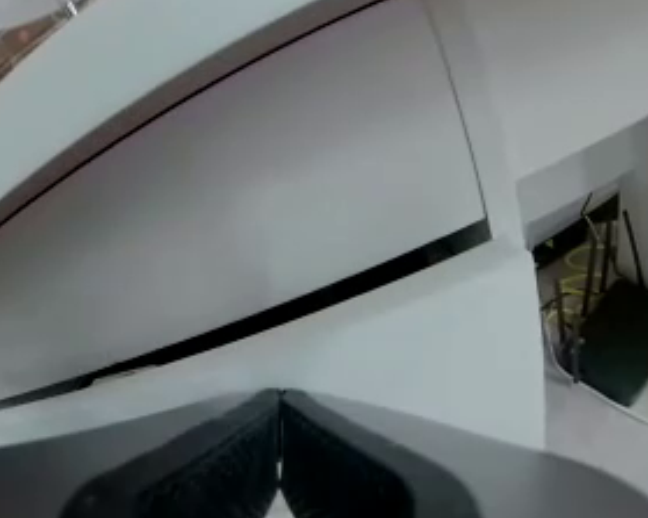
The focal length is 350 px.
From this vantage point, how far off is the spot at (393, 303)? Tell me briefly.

Roughly 10.9 centimetres.

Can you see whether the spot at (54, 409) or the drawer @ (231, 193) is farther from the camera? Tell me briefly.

The more distant is the spot at (54, 409).

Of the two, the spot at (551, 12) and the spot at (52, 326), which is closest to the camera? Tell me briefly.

The spot at (551, 12), by the look of it.

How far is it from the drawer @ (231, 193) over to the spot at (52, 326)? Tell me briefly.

roughly 10.5 centimetres

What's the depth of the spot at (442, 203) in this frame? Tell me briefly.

Around 11.3 centimetres.

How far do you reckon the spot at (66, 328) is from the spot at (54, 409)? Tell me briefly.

Close to 3.8 centimetres.

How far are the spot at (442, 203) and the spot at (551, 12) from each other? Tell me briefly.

Somewhere around 7.4 centimetres.

